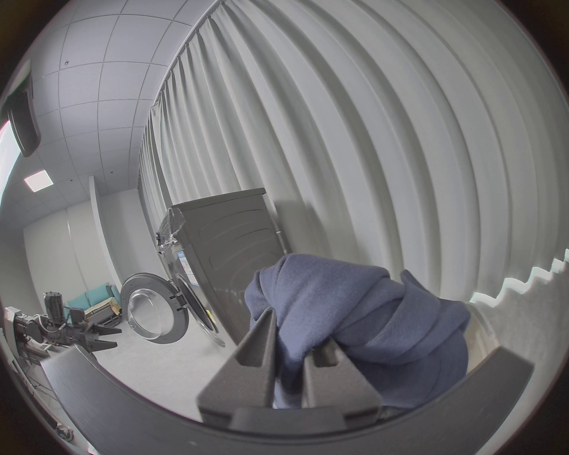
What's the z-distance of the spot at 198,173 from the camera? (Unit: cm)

Close to 122.7 cm.

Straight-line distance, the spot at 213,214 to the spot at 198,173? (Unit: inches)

Somewhere around 40.7 in.

